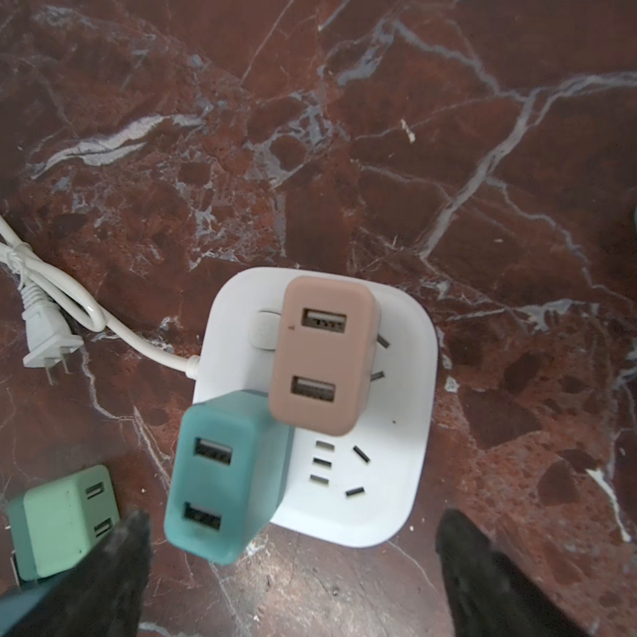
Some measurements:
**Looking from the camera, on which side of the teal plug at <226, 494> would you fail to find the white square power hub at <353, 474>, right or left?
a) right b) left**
b

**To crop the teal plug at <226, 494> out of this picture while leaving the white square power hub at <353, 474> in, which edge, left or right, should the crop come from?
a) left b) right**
a

